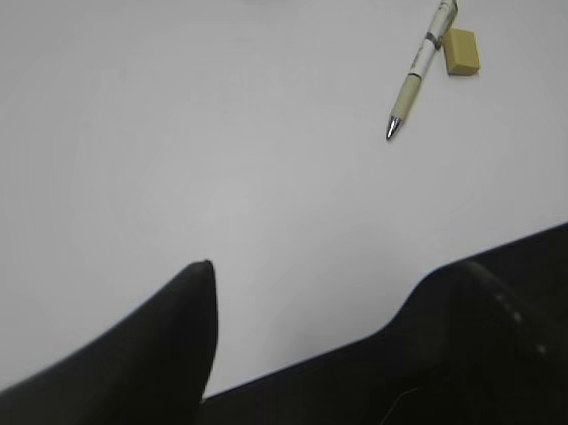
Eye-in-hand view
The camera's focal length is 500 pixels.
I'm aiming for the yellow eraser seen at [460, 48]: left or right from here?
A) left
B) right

B) right

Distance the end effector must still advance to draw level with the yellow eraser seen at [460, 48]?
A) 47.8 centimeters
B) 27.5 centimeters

B) 27.5 centimeters

